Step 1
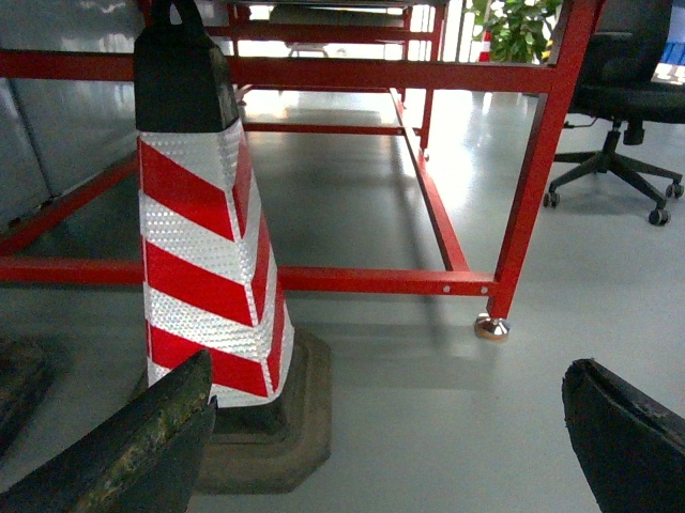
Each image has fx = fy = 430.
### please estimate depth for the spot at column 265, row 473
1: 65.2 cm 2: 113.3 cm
1

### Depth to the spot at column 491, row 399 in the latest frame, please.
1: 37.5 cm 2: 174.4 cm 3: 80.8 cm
3

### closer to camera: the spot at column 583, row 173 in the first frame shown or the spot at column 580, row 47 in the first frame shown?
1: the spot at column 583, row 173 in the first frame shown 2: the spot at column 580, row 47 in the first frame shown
2

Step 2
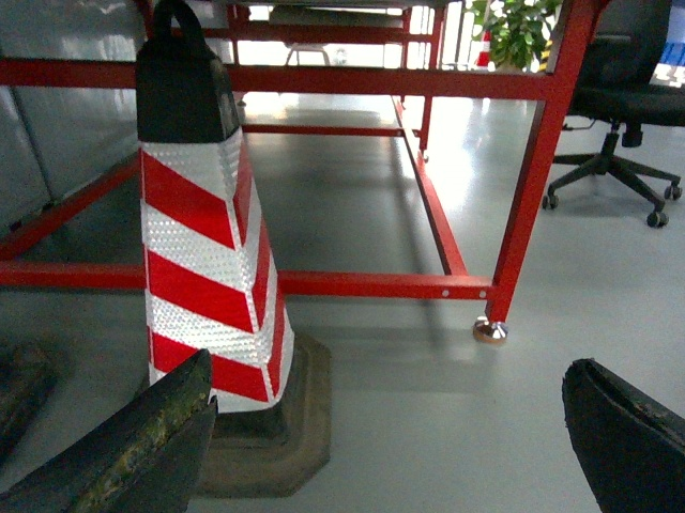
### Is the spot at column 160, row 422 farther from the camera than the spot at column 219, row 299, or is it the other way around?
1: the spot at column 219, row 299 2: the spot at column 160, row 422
1

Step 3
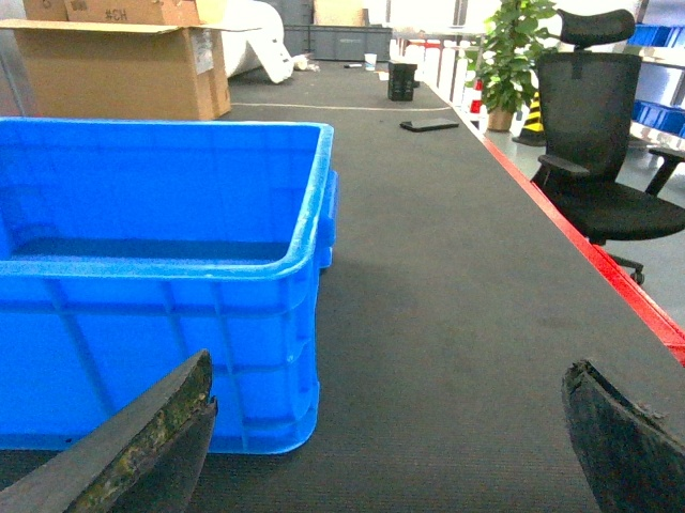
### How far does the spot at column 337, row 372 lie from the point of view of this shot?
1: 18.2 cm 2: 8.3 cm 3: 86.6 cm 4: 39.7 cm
4

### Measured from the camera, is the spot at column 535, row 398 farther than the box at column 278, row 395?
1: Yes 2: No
1

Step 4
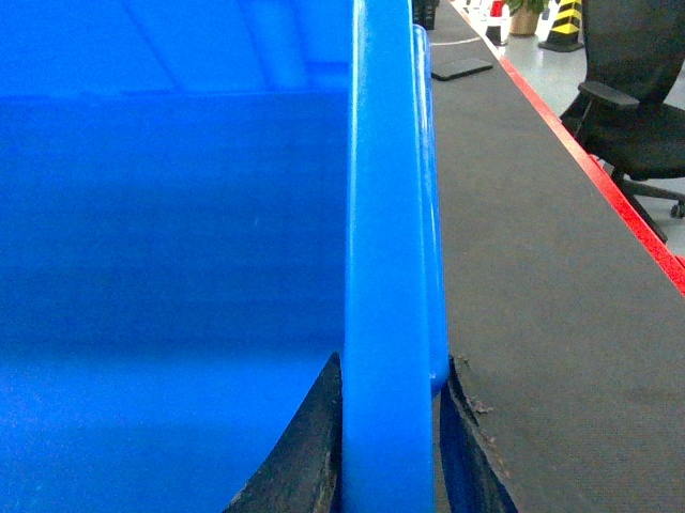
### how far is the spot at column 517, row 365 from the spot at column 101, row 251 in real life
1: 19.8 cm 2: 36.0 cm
2

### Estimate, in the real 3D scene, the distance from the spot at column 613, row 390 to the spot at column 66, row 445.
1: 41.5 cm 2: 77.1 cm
1

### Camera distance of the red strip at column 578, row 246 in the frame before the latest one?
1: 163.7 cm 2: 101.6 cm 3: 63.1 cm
3

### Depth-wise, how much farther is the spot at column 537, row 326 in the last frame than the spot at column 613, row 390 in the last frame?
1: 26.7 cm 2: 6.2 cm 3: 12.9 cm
2

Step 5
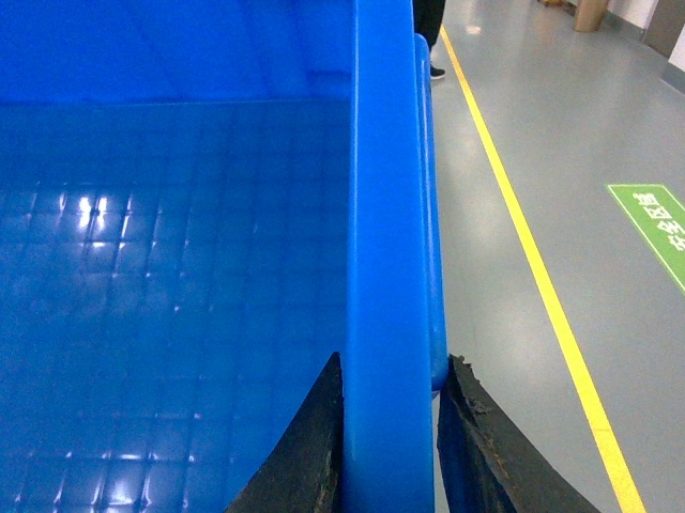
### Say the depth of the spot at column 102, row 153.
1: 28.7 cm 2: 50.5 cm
1

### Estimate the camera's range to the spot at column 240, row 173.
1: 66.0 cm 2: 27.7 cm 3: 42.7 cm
2

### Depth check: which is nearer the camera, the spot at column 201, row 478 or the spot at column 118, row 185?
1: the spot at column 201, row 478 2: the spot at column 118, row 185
1

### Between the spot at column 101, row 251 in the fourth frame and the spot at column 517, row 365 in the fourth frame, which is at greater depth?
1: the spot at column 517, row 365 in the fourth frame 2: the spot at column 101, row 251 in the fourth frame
1

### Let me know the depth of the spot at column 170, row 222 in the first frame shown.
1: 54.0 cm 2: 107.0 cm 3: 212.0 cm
1

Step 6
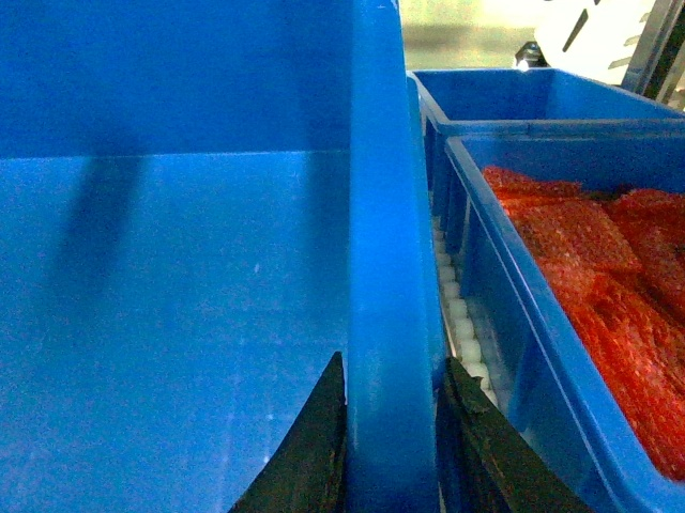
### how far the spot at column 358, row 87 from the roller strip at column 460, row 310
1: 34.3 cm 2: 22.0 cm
1

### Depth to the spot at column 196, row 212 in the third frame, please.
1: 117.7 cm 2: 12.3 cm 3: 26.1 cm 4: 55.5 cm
4

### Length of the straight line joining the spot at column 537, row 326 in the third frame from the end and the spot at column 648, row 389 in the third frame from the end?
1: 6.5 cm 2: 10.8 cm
2

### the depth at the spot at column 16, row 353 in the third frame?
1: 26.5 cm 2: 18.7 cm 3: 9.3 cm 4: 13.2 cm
1

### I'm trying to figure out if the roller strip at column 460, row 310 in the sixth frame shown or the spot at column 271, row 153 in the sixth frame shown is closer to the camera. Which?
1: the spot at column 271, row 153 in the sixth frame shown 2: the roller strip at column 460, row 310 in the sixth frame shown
1

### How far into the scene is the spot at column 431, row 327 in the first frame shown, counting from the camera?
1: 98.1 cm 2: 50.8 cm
1

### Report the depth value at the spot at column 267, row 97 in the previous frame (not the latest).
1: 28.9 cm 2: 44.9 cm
1

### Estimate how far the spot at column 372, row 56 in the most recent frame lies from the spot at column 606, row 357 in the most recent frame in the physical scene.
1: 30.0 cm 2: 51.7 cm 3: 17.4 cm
1

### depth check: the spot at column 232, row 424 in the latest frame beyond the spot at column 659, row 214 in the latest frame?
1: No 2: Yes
1

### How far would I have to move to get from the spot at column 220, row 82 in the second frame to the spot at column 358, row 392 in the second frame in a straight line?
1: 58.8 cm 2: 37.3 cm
1

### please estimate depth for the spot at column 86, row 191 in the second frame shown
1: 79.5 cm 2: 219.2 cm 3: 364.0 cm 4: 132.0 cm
4

